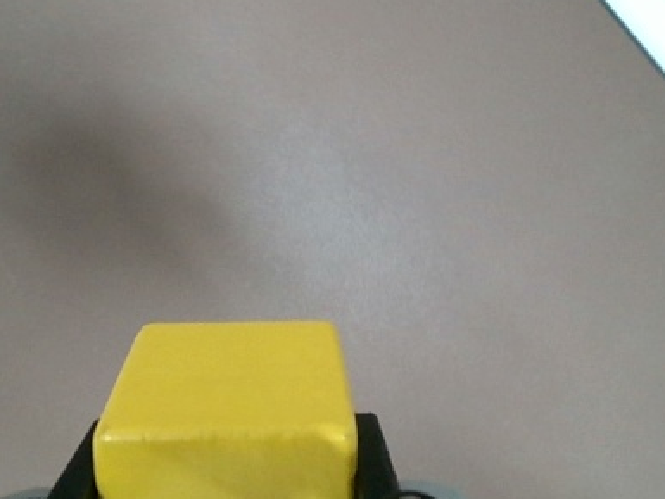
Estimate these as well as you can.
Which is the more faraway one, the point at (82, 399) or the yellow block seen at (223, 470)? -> the point at (82, 399)
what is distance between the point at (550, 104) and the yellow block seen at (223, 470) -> 29.1 cm
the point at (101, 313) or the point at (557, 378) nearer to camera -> the point at (101, 313)
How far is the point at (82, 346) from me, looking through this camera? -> 33.0 cm
